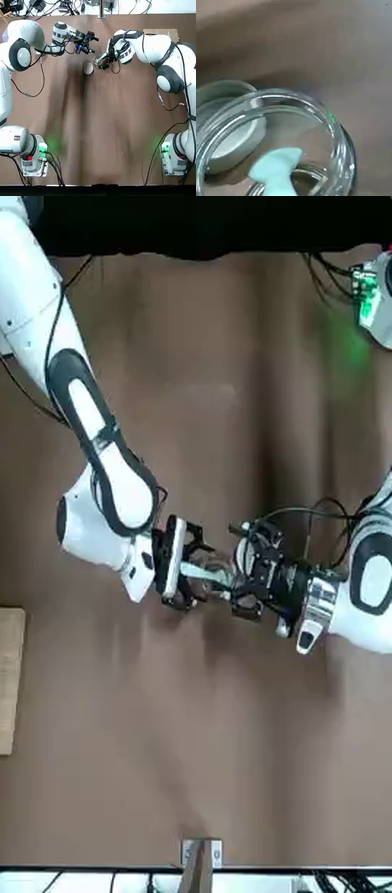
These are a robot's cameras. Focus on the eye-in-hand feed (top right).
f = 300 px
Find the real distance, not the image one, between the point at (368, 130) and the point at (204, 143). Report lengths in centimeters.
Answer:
11.2
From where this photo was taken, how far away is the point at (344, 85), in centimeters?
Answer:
24.9
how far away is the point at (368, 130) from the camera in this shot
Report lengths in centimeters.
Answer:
20.9
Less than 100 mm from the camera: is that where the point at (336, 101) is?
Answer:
no
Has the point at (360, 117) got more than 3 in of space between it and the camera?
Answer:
yes
